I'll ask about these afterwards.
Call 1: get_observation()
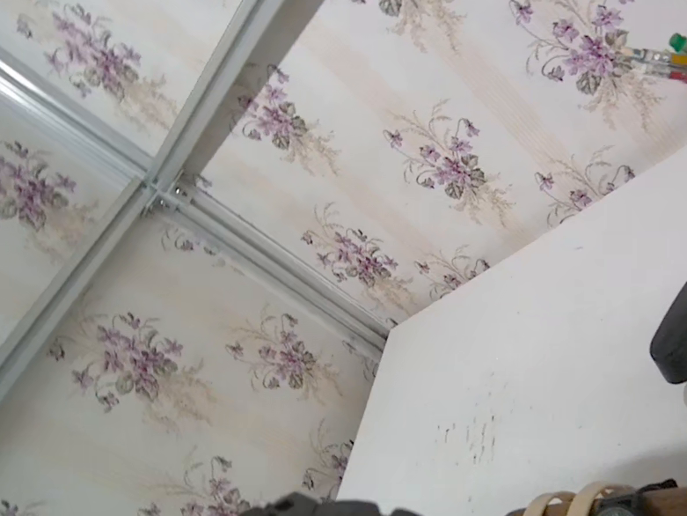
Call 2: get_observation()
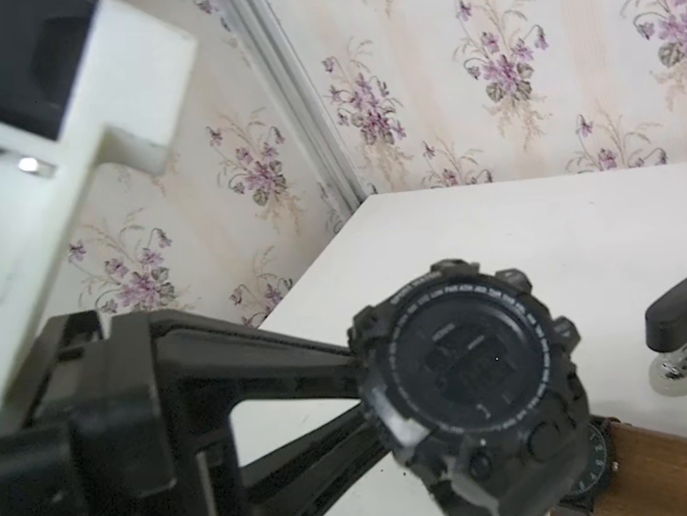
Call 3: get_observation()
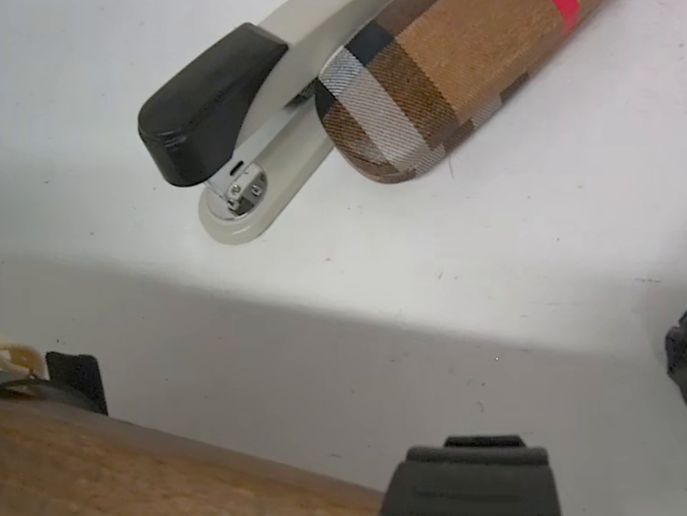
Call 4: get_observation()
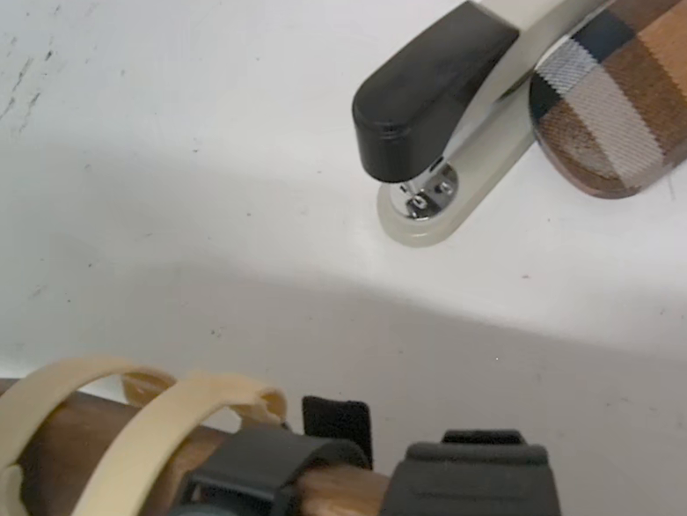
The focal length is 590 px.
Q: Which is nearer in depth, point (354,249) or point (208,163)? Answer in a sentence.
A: Point (354,249) is in front.
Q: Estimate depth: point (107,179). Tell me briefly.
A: Somewhere near 31.7 centimetres.
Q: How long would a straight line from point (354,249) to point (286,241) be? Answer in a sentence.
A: I get 3.2 centimetres.
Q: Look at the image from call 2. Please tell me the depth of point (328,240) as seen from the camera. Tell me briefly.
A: Somewhere near 95.3 centimetres.
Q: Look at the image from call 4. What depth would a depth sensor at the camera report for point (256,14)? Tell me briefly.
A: Looks like 33.2 centimetres.
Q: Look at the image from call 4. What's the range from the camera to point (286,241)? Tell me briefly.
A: Depth: 26.6 centimetres.
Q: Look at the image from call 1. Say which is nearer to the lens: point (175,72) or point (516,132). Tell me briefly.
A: Should be point (516,132).
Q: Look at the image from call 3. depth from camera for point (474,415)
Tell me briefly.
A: Around 21.1 centimetres.
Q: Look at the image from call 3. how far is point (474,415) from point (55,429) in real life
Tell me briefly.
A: roughly 12.9 centimetres
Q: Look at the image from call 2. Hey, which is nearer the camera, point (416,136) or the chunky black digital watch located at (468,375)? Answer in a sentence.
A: The chunky black digital watch located at (468,375) is nearer.
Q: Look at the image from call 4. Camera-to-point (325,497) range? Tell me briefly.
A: About 12.3 centimetres.
